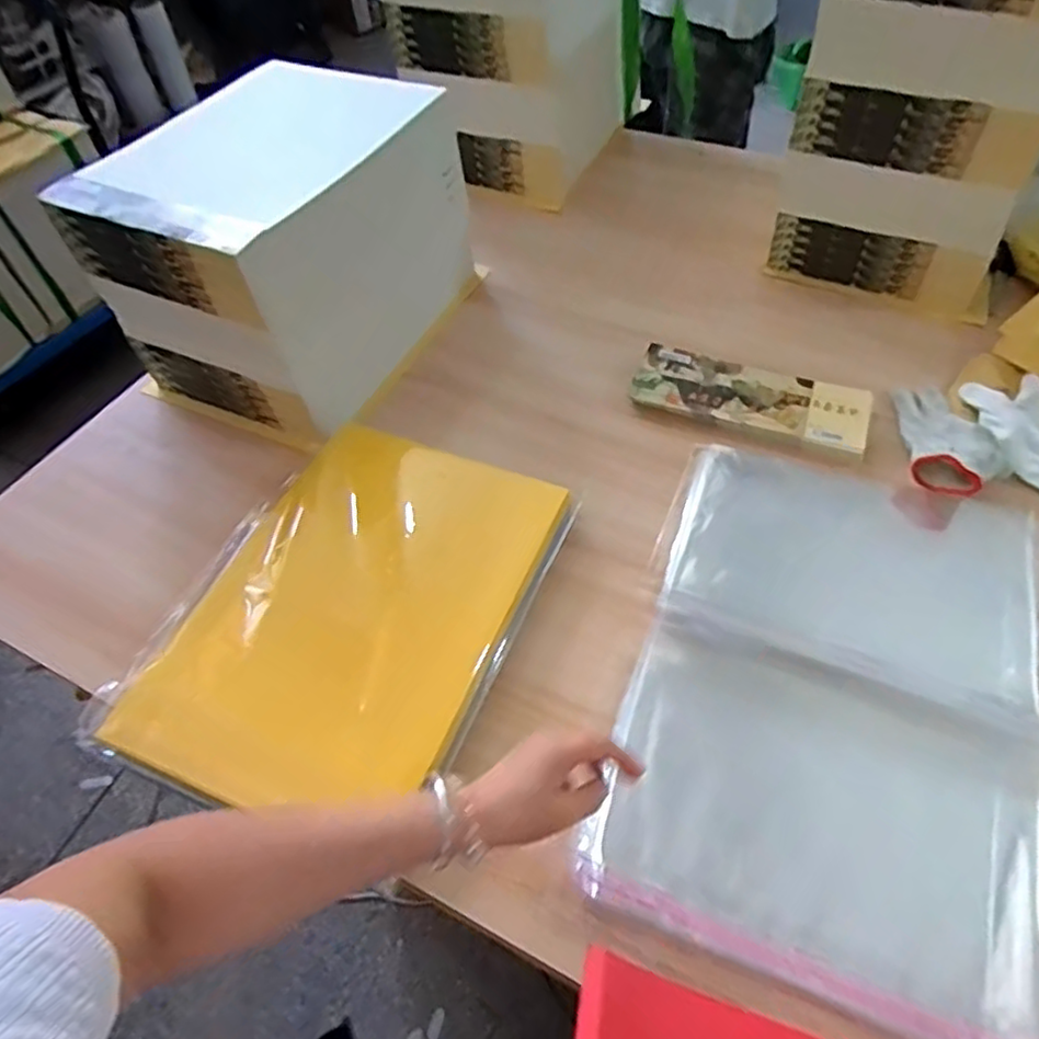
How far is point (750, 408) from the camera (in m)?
0.805
